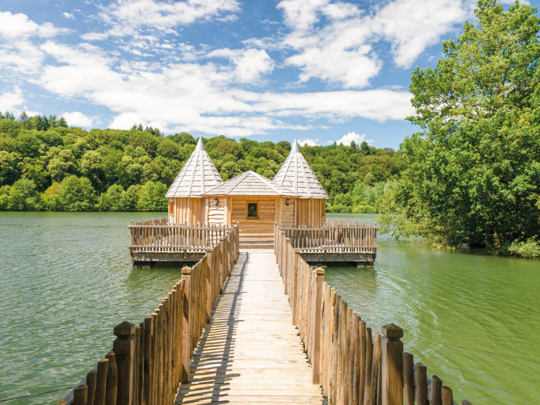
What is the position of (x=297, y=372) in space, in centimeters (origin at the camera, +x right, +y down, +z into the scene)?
(38, 236, 481)

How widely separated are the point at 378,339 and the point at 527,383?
20.9 ft

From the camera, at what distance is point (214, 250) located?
7395mm

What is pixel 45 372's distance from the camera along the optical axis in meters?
7.06

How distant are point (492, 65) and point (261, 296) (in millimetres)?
25378

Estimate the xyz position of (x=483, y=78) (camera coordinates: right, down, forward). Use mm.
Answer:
(15484, -9047, 25281)

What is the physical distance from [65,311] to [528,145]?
26170 mm

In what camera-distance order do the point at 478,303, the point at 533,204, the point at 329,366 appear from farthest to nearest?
1. the point at 533,204
2. the point at 478,303
3. the point at 329,366

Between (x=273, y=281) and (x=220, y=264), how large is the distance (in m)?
2.22

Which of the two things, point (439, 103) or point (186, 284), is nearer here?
point (186, 284)

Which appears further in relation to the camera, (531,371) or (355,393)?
(531,371)

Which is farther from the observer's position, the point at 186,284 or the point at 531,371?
the point at 531,371

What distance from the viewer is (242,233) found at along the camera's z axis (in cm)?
2017

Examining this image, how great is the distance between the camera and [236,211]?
2017 cm

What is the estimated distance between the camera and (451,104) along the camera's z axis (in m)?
27.8

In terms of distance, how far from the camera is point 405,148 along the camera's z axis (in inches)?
1091

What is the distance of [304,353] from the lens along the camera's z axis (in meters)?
5.41

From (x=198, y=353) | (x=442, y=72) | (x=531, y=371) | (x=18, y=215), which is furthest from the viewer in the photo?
(x=18, y=215)

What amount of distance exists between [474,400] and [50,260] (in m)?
20.8

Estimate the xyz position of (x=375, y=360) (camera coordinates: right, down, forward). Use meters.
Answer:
(0.85, 1.29, 2.83)

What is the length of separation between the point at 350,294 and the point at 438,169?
15016 mm

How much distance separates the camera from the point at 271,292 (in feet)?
30.0

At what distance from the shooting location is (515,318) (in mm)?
10703
